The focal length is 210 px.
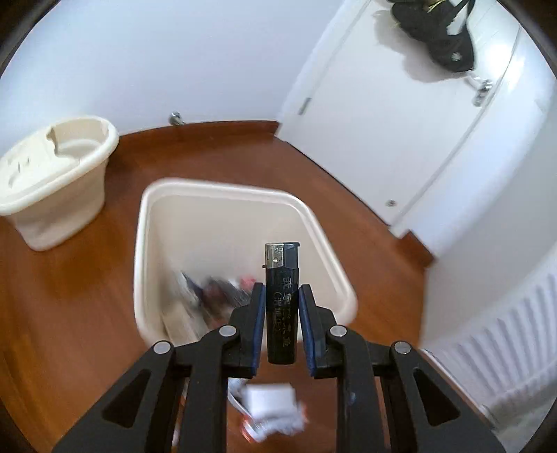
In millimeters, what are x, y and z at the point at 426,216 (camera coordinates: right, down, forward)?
(789, -93, 935)

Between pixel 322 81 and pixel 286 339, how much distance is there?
127.7 centimetres

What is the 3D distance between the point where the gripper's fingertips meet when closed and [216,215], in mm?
212

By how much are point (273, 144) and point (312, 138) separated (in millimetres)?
239

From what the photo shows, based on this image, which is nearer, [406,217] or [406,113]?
[406,113]

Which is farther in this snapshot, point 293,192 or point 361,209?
point 361,209

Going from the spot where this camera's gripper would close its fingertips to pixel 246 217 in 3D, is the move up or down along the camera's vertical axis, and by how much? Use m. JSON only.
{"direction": "up", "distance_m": 0.060}

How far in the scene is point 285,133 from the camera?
1.25 metres

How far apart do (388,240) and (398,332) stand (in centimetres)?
52.6

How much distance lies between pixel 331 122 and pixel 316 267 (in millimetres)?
1046

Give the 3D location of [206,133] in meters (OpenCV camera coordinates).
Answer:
(-0.332, -0.465, 0.883)

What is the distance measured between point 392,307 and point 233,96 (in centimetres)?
112.4

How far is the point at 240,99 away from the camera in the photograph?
0.89m

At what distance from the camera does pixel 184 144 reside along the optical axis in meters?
0.76

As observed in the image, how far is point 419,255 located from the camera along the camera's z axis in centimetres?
100.7

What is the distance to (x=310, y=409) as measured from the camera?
33.9 centimetres

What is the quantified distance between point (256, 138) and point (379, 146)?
0.66m

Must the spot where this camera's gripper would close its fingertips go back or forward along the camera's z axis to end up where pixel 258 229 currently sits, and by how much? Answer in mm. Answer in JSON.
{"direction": "forward", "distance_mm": 230}

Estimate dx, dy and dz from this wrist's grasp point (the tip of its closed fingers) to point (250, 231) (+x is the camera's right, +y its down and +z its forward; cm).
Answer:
(-4.5, -3.9, 22.8)

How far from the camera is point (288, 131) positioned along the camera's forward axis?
1.23m

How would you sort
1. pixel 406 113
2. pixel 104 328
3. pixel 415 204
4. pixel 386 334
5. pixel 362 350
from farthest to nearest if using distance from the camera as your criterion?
pixel 415 204 → pixel 406 113 → pixel 386 334 → pixel 104 328 → pixel 362 350

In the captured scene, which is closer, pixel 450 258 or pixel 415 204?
pixel 450 258

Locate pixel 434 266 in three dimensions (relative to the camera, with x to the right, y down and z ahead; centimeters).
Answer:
(85.7, 17.6, 93.3)

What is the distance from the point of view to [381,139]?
3.075 ft

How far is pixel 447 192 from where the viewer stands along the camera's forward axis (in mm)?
816

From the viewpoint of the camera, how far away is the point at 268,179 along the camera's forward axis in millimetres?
851

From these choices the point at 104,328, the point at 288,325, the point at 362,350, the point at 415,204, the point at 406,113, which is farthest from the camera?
the point at 415,204
